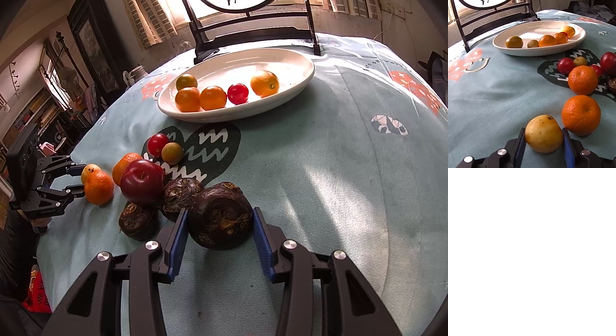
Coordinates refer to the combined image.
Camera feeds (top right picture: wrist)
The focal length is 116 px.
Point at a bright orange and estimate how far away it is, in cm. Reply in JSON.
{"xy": [581, 115], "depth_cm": 10.9}
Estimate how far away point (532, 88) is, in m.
0.183
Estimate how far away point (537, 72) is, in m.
0.204
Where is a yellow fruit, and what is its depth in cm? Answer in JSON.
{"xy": [544, 139], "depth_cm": 9.9}
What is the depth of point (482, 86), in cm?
19.2
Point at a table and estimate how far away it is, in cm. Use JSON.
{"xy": [472, 102], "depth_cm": 16.9}
